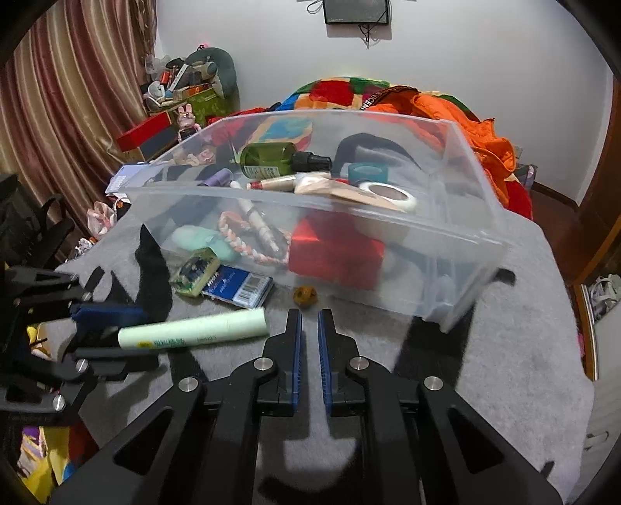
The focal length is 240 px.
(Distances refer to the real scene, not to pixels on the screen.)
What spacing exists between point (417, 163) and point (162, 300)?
0.834 feet

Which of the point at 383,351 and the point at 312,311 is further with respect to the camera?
the point at 312,311

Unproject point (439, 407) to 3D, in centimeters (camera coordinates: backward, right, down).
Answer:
(-5.3, 4.0, 4.5)

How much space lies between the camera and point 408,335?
0.412 ft

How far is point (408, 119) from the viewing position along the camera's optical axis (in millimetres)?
176

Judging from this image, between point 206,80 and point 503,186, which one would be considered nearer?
point 503,186

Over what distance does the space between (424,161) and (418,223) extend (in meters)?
0.16

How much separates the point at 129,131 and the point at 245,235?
1.26m

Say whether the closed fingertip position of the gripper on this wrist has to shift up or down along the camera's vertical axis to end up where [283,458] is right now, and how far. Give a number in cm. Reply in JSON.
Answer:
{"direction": "down", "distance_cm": 5.9}

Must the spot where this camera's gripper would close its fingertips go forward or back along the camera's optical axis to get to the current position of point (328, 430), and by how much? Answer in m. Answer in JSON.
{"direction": "back", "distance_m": 0.036}

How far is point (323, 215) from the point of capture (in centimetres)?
9.8

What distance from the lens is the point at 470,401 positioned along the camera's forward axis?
0.09 metres

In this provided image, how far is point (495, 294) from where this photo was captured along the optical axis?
12.7cm

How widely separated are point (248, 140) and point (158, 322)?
0.22 m

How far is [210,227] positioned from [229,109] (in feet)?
6.42

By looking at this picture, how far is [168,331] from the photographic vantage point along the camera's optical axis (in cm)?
12.3

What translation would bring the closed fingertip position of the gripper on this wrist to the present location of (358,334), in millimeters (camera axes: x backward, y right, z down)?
(-1, 29, 7)

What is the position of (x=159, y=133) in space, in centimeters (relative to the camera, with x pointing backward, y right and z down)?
(-95.9, -76.4, -65.1)

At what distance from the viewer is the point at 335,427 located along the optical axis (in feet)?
0.31

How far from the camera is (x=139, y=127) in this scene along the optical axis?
2.730ft

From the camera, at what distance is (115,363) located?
0.09 metres

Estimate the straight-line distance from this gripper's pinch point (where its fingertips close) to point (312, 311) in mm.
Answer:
14

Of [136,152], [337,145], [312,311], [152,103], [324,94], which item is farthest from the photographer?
[152,103]

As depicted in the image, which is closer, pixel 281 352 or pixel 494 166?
pixel 281 352

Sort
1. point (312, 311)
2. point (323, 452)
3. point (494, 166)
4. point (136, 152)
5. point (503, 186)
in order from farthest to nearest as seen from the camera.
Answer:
point (136, 152) → point (503, 186) → point (494, 166) → point (312, 311) → point (323, 452)

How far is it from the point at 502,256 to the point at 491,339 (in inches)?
3.05

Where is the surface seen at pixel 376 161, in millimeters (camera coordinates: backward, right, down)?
(-219, 70, -96)
